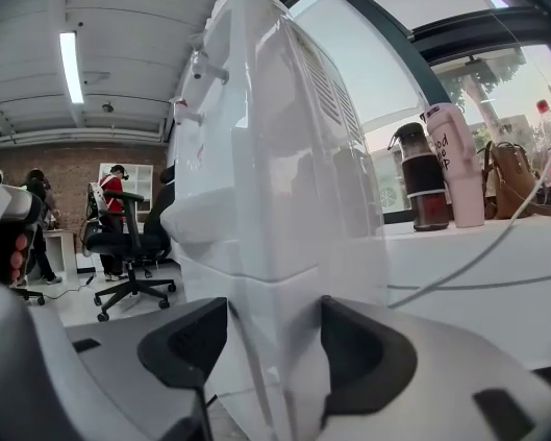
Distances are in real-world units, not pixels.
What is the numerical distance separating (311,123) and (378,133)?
0.669 meters

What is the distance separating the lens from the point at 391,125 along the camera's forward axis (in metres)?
0.501

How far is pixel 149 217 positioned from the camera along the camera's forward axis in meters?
1.118

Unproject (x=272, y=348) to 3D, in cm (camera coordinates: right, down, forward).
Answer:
(-0.1, 7.5, 7.7)

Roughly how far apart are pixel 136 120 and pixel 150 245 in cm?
327.3

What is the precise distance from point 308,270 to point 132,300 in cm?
147.4

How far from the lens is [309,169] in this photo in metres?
0.104

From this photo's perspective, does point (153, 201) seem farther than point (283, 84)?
Yes

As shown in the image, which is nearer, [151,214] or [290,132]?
[290,132]

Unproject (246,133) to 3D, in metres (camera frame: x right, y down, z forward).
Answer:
(-0.017, -0.051, 0.086)

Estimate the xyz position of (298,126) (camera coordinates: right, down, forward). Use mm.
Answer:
(17, -67, 104)

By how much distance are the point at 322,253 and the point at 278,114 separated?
0.319 ft

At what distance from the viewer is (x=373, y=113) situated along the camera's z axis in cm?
53.4

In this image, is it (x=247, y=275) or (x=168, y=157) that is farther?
(x=168, y=157)

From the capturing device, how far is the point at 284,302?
7.7cm

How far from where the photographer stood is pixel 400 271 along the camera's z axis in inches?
9.46

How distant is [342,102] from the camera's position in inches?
6.72

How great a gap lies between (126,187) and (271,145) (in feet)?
11.476

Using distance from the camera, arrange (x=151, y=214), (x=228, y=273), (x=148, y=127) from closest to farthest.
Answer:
(x=228, y=273) → (x=151, y=214) → (x=148, y=127)

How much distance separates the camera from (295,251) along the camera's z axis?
87 millimetres

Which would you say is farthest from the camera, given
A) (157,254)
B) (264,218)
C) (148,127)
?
(148,127)

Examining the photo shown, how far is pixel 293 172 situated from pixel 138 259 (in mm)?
1270

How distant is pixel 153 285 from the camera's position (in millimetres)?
1005
